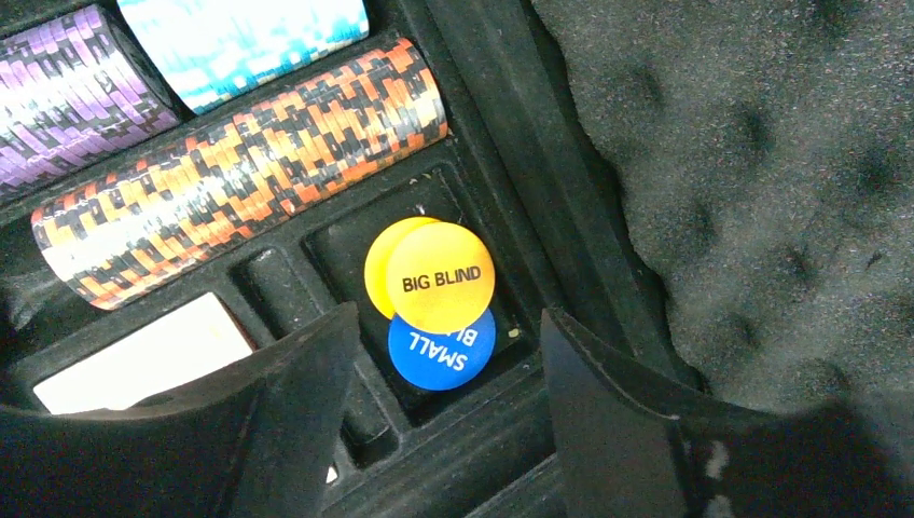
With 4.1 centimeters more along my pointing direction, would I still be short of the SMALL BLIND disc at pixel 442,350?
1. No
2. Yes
1
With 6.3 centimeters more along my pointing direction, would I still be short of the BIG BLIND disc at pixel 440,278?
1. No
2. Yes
1
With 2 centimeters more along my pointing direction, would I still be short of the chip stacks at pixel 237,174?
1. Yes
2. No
1
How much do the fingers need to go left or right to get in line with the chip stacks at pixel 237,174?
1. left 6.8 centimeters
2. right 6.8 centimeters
1
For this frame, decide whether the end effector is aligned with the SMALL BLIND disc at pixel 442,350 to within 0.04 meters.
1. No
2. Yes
1
